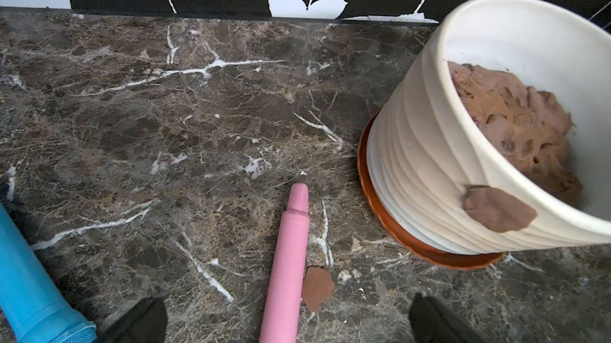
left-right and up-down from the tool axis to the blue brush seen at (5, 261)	Left 250 mm and down 89 mm
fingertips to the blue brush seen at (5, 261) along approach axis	104 mm
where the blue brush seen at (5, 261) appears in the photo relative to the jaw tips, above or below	Above
